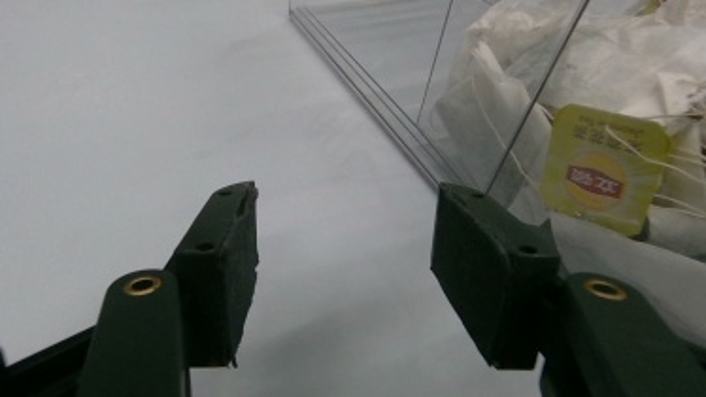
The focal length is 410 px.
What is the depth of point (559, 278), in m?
0.066
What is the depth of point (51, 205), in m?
0.154
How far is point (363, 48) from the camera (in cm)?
24.2
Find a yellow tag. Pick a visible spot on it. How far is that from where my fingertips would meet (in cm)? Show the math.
Where the fingertips would meet: pixel (341, 218), depth ≈ 11.4 cm
Yellow tag: pixel (601, 167), depth ≈ 10.7 cm
Ahead = object depth − fingertip depth = 10.7 − 11.4 = -0.7 cm
Right of the fingertips ≈ 6.8 cm
Down from the fingertips ≈ -1.4 cm
Total distance = √(ahead² + right² + down²) = √((-0.7)² + 6.8² + (-1.4)²) = 7.0 cm
